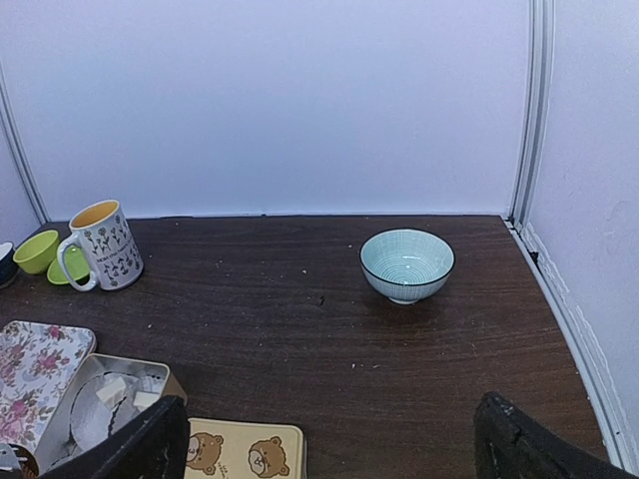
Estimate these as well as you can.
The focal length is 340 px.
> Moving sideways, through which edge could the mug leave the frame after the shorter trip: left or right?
left
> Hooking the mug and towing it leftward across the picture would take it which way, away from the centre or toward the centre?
away from the centre
